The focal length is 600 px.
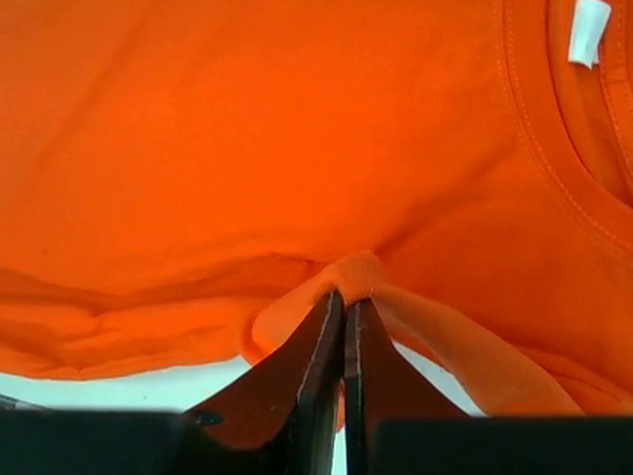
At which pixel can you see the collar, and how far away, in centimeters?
(616,155), 24.6 centimeters

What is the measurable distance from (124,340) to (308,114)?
0.199 meters

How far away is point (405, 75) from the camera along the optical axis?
0.285 m

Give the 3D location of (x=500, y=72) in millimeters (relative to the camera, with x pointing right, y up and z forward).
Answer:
(83, 74, 263)

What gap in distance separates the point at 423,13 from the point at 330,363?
0.720 feet

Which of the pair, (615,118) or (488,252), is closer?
(615,118)

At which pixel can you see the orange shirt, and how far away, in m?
[264, 94], 0.325 m

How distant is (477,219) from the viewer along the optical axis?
0.942 ft

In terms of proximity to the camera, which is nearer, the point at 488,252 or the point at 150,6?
the point at 488,252

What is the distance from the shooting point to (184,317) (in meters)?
0.375

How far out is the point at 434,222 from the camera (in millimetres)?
299

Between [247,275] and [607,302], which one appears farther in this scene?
[247,275]

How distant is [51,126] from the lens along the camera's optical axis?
0.411m

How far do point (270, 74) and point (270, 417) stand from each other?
26.9 centimetres

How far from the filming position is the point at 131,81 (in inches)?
14.45

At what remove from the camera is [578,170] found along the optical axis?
25.1 centimetres

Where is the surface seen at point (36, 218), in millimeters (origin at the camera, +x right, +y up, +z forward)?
(-198, 14, 443)

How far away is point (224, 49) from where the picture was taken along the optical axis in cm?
32.9

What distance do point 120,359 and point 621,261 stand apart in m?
0.318
